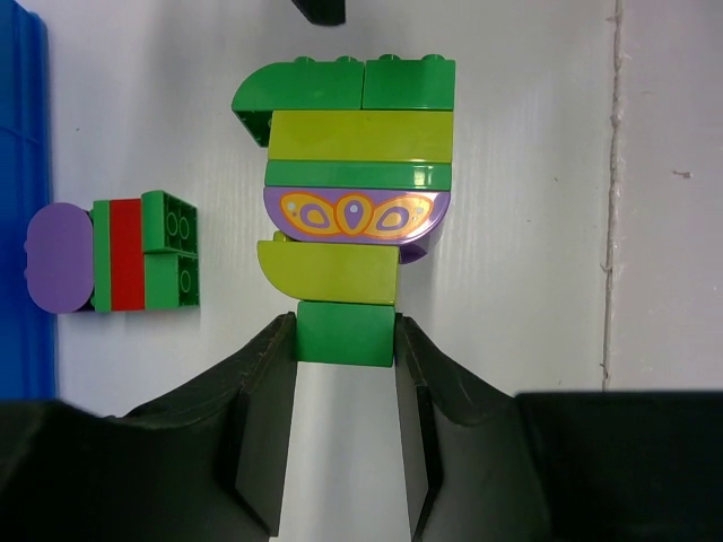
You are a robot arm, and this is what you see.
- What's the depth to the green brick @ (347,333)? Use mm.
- 138 mm.
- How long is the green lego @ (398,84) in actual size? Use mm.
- 30 mm.
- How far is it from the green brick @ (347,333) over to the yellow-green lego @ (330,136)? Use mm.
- 66 mm.
